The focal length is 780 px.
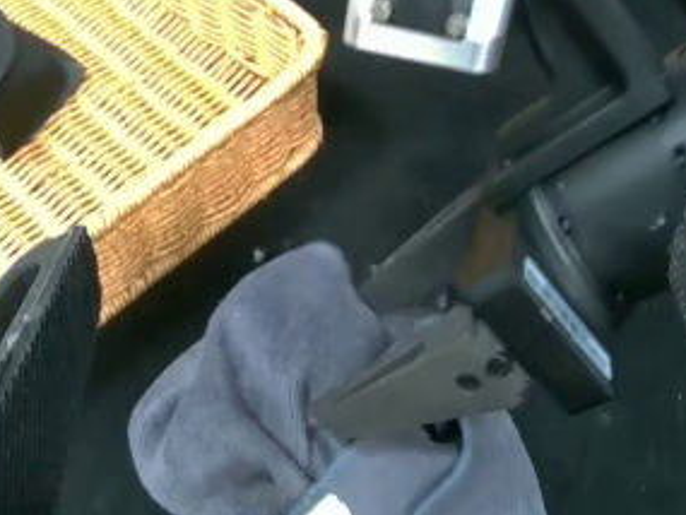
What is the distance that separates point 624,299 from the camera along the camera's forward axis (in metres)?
0.222

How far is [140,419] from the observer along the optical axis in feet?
0.998

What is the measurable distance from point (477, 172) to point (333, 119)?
83 millimetres

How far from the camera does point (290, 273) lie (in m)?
0.303

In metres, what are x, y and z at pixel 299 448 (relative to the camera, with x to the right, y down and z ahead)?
(-0.016, 0.069, 0.278)

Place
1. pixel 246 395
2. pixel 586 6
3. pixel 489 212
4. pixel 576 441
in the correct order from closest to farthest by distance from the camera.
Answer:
pixel 586 6
pixel 489 212
pixel 246 395
pixel 576 441

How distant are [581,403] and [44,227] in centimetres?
27.4

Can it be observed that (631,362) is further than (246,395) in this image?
Yes

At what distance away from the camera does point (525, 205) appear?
21.6 cm

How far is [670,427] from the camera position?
0.337 m

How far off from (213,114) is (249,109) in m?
0.082

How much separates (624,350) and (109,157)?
270 mm

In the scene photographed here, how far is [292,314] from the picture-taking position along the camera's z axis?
29.2 centimetres

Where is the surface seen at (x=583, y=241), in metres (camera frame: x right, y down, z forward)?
(0.065, -0.004, 0.213)

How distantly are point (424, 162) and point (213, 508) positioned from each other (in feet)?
0.697

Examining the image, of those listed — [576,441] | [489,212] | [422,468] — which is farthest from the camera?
[576,441]

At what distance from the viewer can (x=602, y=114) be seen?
0.681ft

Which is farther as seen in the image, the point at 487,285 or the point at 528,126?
the point at 528,126

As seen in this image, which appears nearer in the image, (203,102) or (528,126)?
(528,126)

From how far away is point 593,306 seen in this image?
0.698 feet

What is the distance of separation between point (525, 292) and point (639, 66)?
0.064m

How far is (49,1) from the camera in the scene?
0.457m

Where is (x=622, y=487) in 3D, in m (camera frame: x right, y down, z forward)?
(0.116, 0.096, 0.324)
